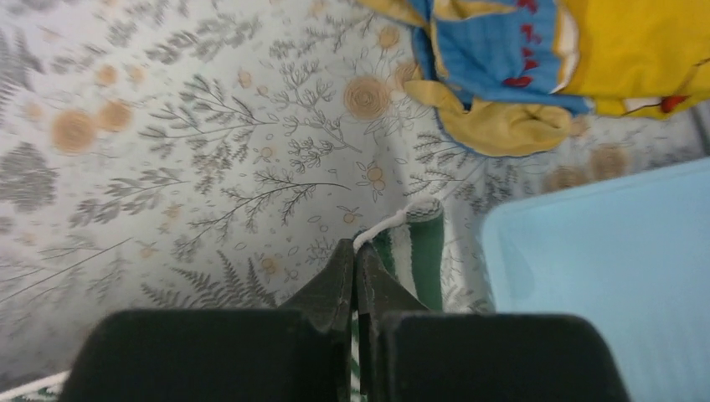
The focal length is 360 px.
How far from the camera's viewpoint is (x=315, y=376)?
0.047 meters

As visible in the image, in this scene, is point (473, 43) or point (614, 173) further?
point (614, 173)

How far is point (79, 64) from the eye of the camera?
1.060ft

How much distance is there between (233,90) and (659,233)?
1.218 ft

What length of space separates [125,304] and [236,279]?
100 millimetres

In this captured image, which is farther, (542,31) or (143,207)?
(143,207)

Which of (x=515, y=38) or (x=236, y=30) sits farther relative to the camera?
(x=236, y=30)

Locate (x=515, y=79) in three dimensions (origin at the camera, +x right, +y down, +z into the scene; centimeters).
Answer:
(11.0, -8.8, 25.4)

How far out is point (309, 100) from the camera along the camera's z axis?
0.310m

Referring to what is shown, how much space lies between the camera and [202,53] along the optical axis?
1.043 ft

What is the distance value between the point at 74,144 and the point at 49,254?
99 mm

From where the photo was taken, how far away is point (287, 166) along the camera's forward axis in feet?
1.010

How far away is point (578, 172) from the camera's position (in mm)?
295

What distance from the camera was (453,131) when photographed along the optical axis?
0.289 metres

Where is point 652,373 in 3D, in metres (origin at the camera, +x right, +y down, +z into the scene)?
(0.230, 0.131, 0.281)

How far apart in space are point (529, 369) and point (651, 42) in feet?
1.126

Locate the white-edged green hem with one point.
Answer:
[422, 251]

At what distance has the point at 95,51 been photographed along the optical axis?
0.323m
